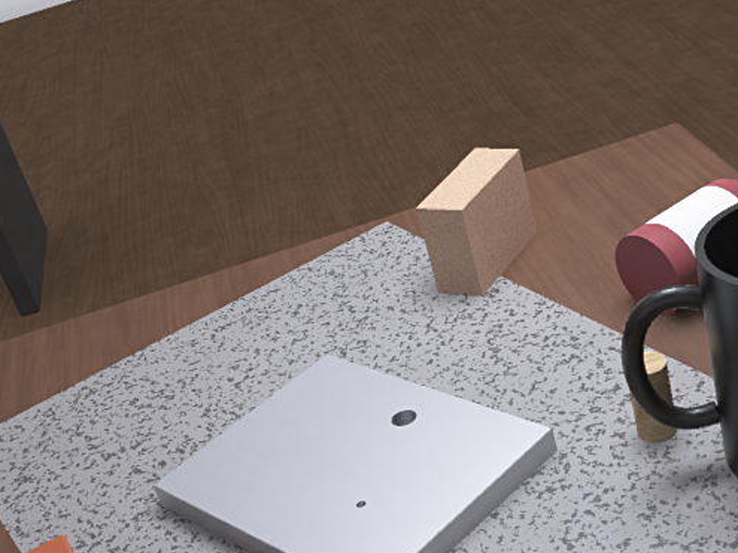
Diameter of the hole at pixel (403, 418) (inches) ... 0.5
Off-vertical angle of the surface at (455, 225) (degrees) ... 0
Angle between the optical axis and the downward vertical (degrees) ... 63
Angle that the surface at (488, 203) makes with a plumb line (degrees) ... 0
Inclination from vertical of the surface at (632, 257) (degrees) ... 0
